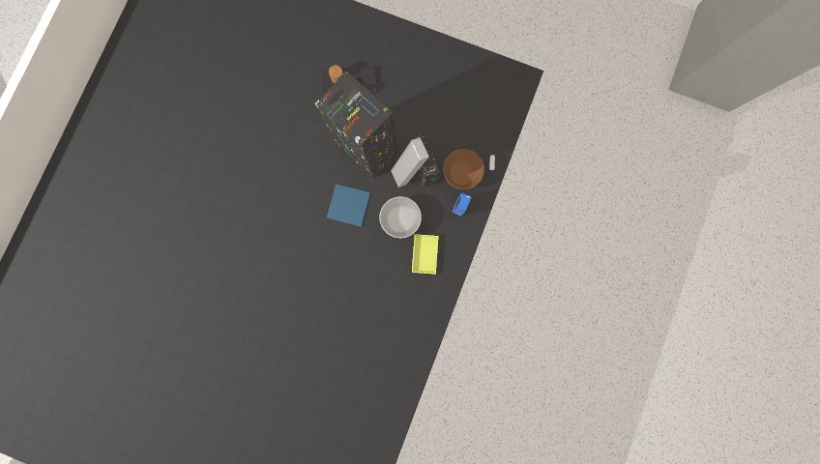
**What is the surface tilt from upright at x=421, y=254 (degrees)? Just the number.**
90

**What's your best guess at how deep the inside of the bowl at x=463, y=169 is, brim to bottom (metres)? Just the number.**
0.039

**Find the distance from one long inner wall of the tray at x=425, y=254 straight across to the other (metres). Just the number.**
0.051

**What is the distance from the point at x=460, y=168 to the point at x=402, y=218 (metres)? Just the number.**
0.184

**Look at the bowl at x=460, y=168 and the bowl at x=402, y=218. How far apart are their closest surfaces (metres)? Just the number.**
0.088

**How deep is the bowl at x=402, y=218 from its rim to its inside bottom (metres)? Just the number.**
0.033

